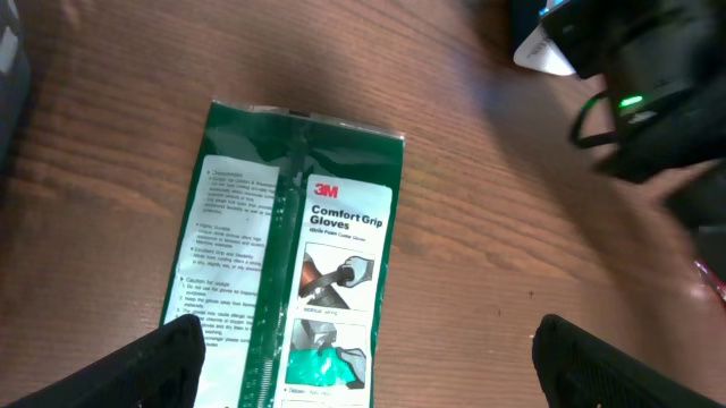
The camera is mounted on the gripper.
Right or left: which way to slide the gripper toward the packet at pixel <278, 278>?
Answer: Left for the packet at pixel <278, 278>.
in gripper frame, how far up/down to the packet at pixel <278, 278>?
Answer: Shift 70 mm down.
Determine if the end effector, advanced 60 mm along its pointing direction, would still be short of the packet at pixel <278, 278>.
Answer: yes
